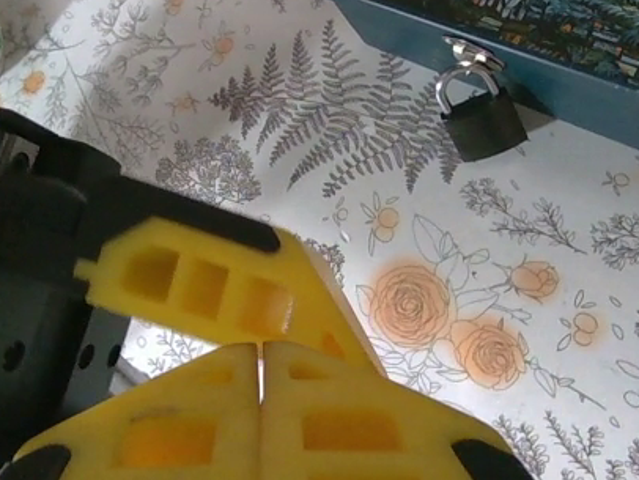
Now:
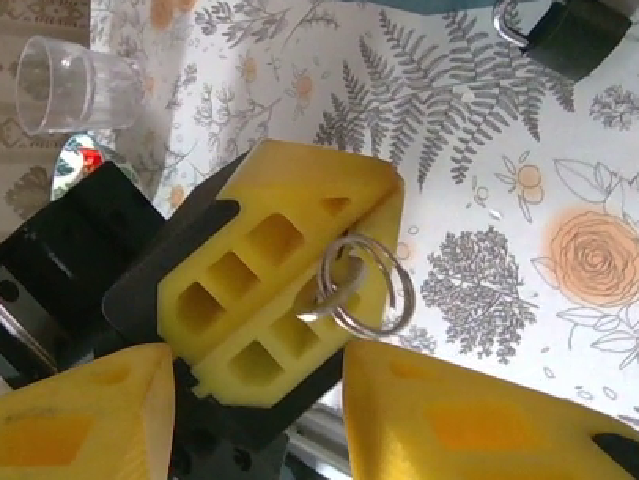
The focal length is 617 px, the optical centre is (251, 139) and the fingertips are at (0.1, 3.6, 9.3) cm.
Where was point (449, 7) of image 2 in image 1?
[392, 48]
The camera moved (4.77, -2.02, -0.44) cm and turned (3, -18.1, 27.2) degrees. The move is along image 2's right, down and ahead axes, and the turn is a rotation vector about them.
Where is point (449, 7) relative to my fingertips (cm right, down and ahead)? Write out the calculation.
Same point in image 1: (392, 48)
Lens distortion: small
With the camera's turn undone = (392, 48) rotated by (-3, 18.1, -27.2) degrees = (551, -38)
Shift in x = 551 - 449 = 102 px
Pixels from centre = 551 - 251 = 300 px
Depth = (focal length * move right - pixels from centre * move ahead) / shift = (617 * 4.77 - 300 * (-0.44)) / 102 = (2943.09 - (-132)) / 102 = 3075.09 / 102 = 30.1 cm
Right of the camera = (x - centre x) * depth / focal length = (449 - 251) * 30.1 / 617 = 9.7 cm
Down from the camera = (y - centre y) * depth / focal length = (7 - 139) * 30.1 / 617 = -6.4 cm
Offset = (right, down, depth) - fingertips = (9.7, -6.4, 30.1) - (0.1, 3.6, 9.3) = (9.6, -10.0, 20.8) cm
Between the fingers? no
